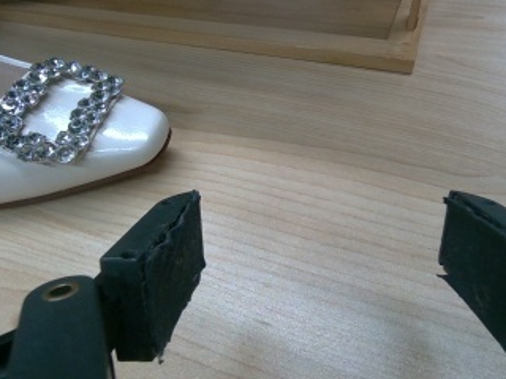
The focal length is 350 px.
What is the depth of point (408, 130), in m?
0.181
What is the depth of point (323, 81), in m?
0.213
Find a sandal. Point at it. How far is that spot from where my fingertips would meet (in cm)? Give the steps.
Where the fingertips would meet: at (319, 209), depth ~ 11.2 cm
Sandal: at (65, 136), depth ~ 14.6 cm
Forward = object depth - fingertip depth = 14.6 - 11.2 = 3.4 cm
Right of the fingertips ~ -10.6 cm
Down from the fingertips ~ -2.9 cm
Straight-line distance = sqrt(forward**2 + right**2 + down**2) = sqrt(3.4**2 + (-10.6)**2 + (-2.9)**2) = 11.5 cm
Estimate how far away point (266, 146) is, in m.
0.182
